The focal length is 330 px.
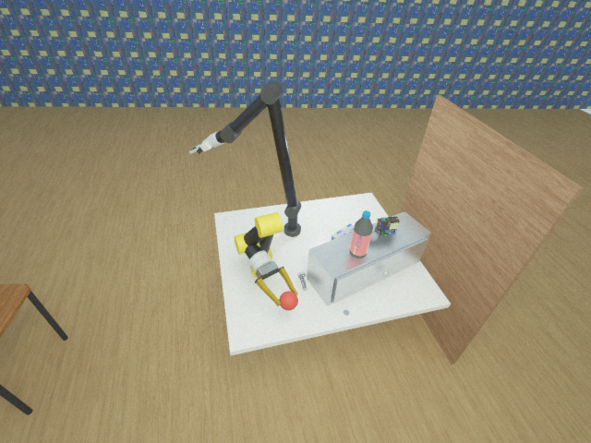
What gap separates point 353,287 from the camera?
132.7cm

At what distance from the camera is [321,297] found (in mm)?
1353

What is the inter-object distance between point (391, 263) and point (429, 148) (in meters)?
0.736

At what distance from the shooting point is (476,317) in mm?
1578

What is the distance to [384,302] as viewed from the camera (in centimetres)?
135.8

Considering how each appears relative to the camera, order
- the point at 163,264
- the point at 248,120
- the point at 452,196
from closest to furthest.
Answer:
the point at 248,120, the point at 452,196, the point at 163,264

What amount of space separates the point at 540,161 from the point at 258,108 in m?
1.033

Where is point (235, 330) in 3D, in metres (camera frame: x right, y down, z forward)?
(-0.222, 0.409, 1.240)

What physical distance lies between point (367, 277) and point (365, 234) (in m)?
0.219

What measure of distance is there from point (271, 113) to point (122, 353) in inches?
59.96

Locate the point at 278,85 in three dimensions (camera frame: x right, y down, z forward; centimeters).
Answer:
(-6.3, -50.2, 122.5)

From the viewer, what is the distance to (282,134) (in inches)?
51.67

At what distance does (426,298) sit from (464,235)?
0.417 metres

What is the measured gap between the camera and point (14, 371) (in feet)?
5.657

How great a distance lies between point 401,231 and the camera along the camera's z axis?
1.421 m

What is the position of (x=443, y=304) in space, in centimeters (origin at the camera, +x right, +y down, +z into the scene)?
(60.7, 33.9, 136.0)

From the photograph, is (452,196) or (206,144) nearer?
(206,144)

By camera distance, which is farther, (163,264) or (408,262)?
(163,264)

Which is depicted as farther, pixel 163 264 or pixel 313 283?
pixel 163 264

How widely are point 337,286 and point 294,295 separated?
206 mm

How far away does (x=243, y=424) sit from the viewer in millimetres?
1574

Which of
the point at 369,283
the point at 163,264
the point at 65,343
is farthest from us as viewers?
the point at 163,264

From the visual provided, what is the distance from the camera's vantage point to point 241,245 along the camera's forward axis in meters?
1.203
